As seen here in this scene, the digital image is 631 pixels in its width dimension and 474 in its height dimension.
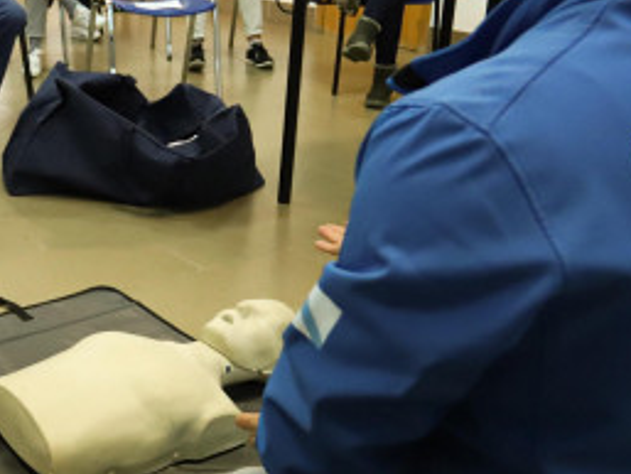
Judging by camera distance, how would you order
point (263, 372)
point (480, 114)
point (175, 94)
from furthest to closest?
point (175, 94), point (263, 372), point (480, 114)

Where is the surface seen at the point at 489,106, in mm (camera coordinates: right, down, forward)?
(131, -104, 777)

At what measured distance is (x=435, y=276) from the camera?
77 cm

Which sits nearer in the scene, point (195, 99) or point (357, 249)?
point (357, 249)

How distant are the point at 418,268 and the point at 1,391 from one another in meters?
1.06

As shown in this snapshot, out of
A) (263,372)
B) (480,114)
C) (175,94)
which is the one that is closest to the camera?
(480,114)

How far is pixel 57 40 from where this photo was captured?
584 centimetres

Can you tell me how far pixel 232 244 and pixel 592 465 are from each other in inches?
76.8

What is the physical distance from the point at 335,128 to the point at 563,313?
339 cm

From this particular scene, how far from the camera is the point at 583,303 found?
30.1 inches

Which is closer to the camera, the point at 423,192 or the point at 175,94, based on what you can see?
the point at 423,192

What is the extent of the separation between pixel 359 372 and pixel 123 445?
86 centimetres

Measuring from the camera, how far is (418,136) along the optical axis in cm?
80

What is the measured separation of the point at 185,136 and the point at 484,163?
2417 millimetres

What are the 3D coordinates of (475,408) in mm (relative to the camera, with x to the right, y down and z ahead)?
(128, 147, 853)

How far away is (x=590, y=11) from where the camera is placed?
0.86 m

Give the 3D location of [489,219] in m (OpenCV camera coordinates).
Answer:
(0.13, -0.01, 0.75)

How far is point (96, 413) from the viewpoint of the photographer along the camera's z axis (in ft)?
5.10

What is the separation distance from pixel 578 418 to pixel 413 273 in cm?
18

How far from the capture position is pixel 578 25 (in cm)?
85

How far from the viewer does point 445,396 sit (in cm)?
80

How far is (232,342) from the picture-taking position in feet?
6.34
